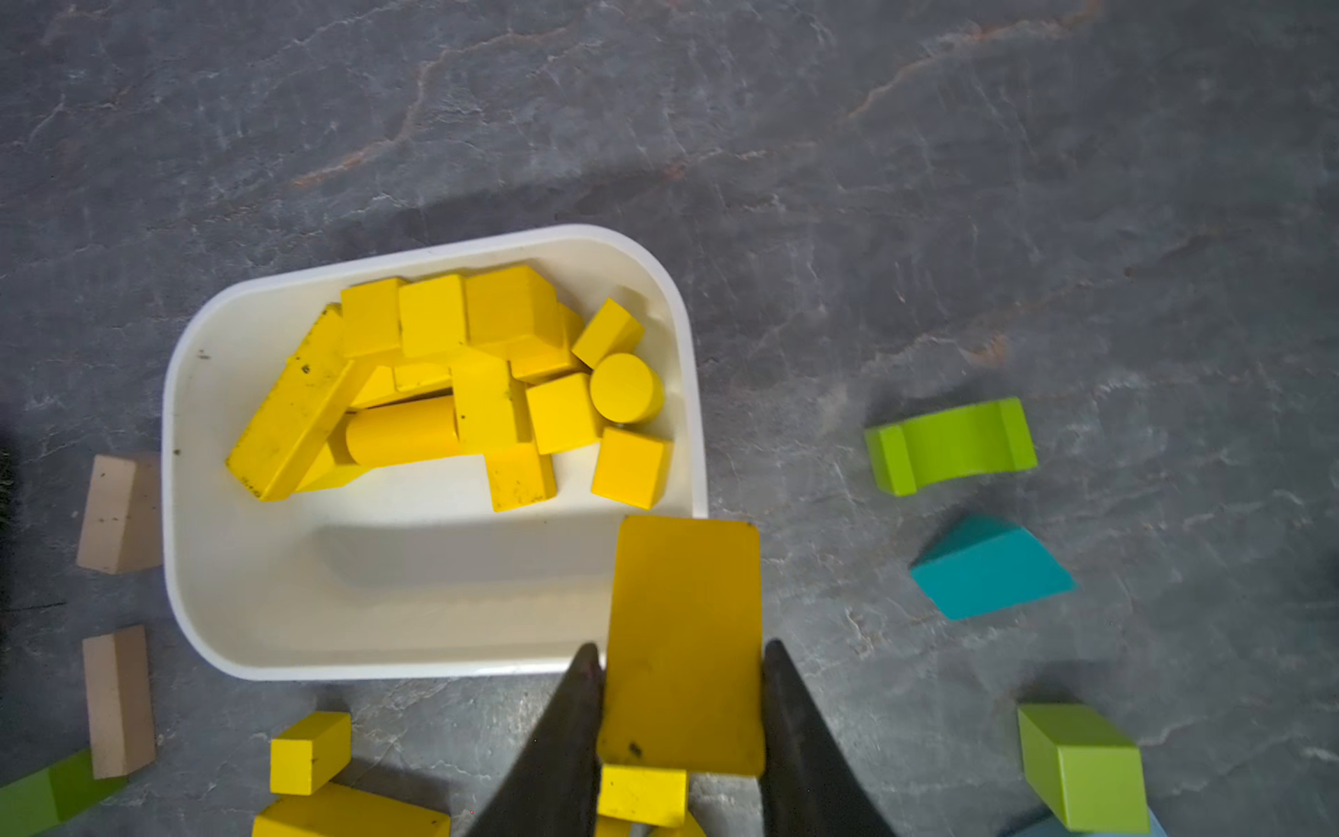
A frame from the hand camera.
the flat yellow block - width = 2.9 centimetres
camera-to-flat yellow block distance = 9.2 centimetres
